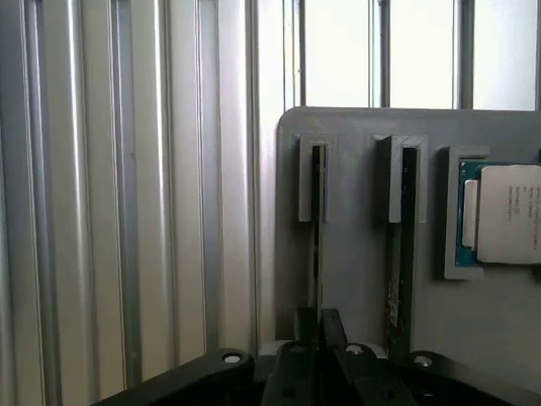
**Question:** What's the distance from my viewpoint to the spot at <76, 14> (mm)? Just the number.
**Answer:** 189

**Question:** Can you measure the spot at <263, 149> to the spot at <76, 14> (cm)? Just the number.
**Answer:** 10.8

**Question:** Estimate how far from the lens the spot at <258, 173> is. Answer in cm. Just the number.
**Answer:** 18.8

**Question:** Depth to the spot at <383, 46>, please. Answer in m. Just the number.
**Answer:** 0.187

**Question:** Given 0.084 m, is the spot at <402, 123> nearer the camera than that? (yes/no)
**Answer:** No

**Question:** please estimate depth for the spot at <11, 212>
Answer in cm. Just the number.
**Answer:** 19.2

